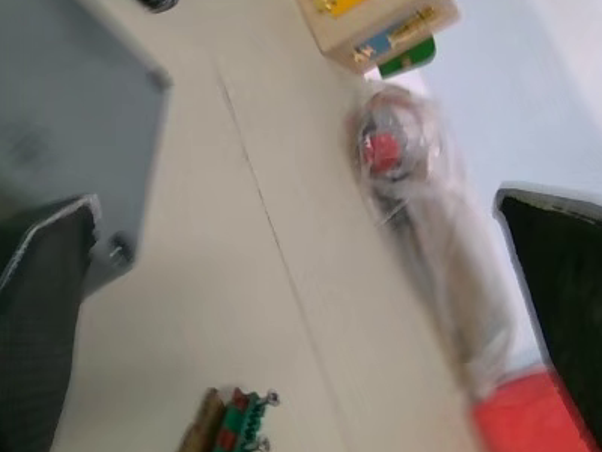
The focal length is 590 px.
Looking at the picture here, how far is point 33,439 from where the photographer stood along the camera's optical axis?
0.071m

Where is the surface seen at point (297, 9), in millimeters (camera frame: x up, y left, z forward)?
(201, 4, 539)

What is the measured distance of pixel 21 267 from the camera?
0.223ft

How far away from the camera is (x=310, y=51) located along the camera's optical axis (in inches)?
20.38

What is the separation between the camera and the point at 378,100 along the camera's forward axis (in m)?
0.527

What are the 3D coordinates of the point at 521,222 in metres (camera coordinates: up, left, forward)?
(0.001, -0.034, 0.095)

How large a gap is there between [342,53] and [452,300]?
0.240m

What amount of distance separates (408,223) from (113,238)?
399mm

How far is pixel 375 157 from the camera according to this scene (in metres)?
0.493

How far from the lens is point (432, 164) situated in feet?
1.781

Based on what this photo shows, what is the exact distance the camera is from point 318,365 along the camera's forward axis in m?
0.304

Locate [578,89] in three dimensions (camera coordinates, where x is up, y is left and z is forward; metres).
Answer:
(0.160, -0.321, 0.711)

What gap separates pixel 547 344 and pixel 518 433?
0.403 meters

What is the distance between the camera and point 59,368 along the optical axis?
8.1 centimetres

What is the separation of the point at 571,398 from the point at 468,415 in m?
0.408

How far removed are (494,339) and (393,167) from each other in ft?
0.509

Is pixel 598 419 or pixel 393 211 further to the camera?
pixel 393 211

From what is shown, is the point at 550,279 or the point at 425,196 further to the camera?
the point at 425,196

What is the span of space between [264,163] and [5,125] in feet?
0.782

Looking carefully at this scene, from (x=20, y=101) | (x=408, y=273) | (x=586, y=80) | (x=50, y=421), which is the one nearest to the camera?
(x=50, y=421)

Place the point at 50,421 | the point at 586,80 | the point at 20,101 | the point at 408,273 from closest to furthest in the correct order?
the point at 50,421, the point at 20,101, the point at 408,273, the point at 586,80

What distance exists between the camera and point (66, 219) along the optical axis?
0.091 meters

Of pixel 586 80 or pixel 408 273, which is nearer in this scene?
pixel 408 273
